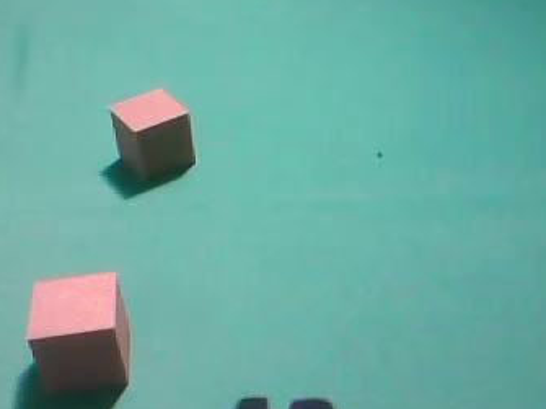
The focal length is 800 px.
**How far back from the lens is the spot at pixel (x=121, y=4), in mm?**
524 millimeters.

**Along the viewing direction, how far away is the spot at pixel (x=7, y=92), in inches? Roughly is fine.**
18 inches.

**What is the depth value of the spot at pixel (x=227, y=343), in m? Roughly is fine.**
0.30 meters.

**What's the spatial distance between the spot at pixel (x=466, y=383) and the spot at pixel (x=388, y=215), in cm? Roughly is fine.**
9 centimeters.

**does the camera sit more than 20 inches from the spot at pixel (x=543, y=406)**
No.

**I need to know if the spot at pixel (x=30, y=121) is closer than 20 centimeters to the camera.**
No.

